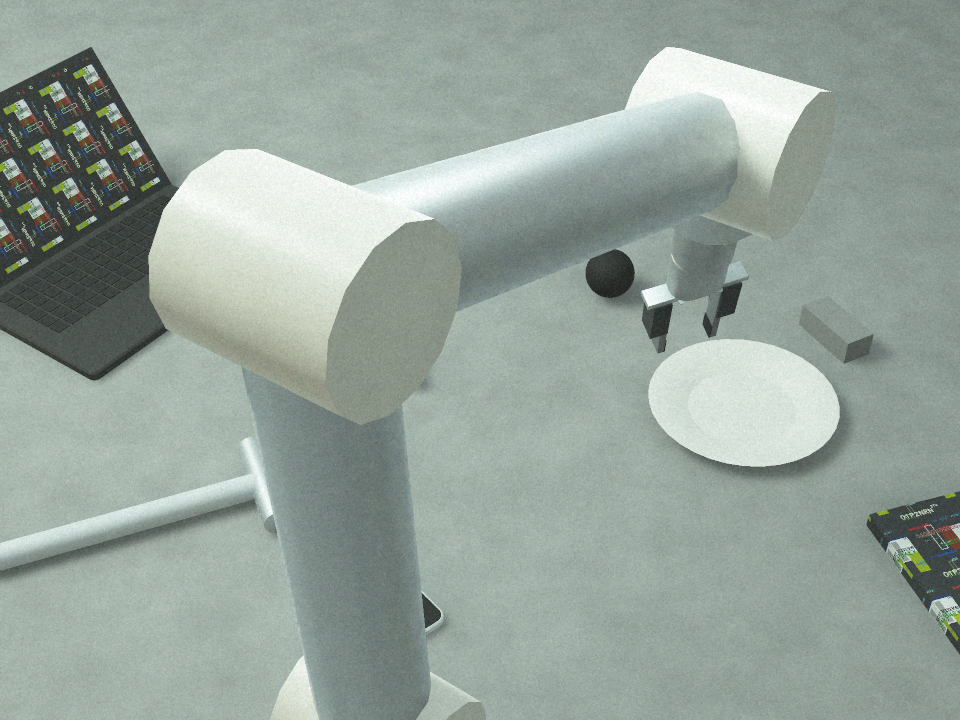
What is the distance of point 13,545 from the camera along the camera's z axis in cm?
117.2

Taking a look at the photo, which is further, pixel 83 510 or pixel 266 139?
pixel 266 139

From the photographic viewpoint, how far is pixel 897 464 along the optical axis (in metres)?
1.268

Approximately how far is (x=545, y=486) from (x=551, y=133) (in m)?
0.570

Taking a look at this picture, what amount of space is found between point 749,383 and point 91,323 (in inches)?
28.93

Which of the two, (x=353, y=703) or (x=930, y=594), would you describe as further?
(x=930, y=594)

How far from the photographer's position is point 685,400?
4.386ft

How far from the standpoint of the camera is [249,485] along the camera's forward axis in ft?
4.030

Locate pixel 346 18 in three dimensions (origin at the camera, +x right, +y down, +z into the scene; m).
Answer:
(-0.215, -0.549, 2.046)

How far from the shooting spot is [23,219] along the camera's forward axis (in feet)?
4.985

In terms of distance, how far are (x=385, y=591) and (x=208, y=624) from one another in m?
0.436

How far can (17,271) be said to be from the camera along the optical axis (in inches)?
59.43

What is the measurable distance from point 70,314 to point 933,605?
0.966 meters

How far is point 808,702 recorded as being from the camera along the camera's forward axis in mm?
1060

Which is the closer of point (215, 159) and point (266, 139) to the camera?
point (215, 159)

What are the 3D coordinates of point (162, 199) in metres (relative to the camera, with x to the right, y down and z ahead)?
(-0.407, -0.206, 1.630)

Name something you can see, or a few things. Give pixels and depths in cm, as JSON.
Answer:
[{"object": "laptop", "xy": [77, 218], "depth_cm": 156.7}, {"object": "plate", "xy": [743, 402], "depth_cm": 133.5}]

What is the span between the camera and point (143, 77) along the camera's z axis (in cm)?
190.6
